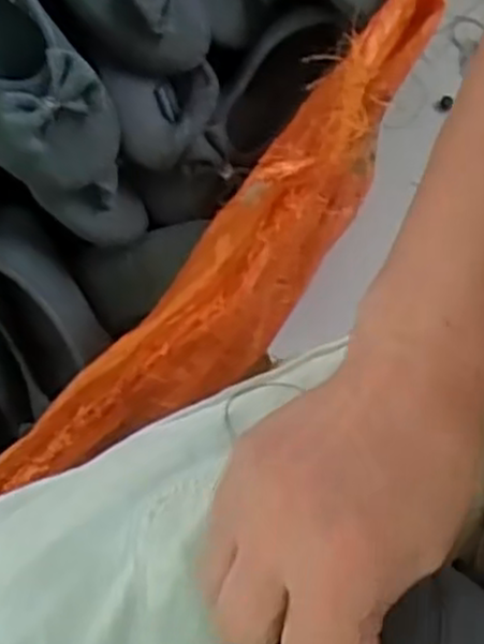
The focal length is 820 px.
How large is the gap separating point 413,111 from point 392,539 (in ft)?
2.577

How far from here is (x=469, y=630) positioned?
0.307m

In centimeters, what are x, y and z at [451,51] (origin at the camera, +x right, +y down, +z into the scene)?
(26.2, -33.9, 100.1)

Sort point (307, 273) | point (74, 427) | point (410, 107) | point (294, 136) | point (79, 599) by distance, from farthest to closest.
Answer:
point (410, 107), point (307, 273), point (294, 136), point (74, 427), point (79, 599)

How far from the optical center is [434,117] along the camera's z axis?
3.150 feet

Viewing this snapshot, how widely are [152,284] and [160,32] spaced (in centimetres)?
19.6

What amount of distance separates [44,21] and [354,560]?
453 millimetres

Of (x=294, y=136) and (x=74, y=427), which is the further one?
(x=294, y=136)

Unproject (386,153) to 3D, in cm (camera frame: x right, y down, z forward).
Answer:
(17.6, -20.5, 97.9)

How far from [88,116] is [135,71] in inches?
2.77

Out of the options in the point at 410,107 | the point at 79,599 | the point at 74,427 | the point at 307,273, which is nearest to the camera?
the point at 79,599

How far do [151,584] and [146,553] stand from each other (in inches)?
0.53

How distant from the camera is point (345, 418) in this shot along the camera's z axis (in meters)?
0.281

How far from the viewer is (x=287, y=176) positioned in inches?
22.02

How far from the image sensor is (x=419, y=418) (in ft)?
0.892

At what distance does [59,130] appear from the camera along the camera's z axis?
1.957 feet

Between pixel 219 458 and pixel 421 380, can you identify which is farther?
pixel 219 458

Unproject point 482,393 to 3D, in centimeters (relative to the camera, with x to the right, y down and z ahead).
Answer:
(8.4, 2.5, 28.1)

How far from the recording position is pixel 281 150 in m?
0.608

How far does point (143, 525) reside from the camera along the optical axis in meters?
0.368

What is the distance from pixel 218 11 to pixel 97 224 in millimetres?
219

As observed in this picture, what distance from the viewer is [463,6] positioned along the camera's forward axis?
1026mm
